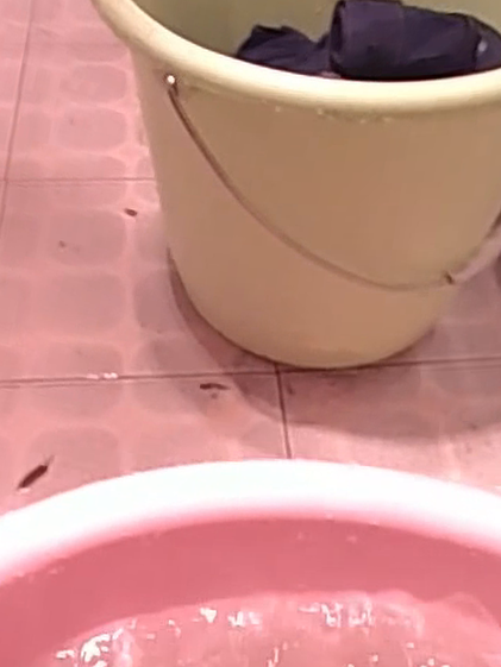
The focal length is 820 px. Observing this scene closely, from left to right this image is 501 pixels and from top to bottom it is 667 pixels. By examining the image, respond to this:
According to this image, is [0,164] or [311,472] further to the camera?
[0,164]

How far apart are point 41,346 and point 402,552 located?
398 mm

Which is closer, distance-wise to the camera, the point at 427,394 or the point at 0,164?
the point at 427,394

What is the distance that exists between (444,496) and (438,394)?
0.986ft

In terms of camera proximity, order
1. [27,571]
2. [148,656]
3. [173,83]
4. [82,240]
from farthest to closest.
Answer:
[82,240] > [173,83] > [148,656] > [27,571]

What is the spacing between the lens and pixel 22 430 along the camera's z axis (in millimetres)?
620

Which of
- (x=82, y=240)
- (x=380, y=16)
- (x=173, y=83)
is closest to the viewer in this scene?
(x=173, y=83)

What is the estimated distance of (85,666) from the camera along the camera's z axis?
0.385 meters

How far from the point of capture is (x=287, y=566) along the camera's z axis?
0.393 meters

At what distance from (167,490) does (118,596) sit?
0.060 m

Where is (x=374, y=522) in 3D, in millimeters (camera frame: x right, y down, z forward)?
(55, 84, 370)

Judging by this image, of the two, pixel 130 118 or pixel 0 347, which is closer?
pixel 0 347

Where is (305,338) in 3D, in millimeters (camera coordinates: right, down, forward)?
(41, 3, 614)

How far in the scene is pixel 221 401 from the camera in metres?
0.654

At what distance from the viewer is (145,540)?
1.201 feet

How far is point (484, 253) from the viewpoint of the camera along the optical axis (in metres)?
0.608

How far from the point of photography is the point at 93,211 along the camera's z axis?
2.574ft

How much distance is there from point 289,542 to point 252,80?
0.769 feet

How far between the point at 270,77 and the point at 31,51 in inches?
24.40

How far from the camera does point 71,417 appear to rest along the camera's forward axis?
63.7 cm

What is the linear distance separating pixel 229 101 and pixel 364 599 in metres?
0.264

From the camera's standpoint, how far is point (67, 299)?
71.5 centimetres

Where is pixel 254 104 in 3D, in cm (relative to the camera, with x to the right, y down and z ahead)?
(0.2, -12.2, 42.8)
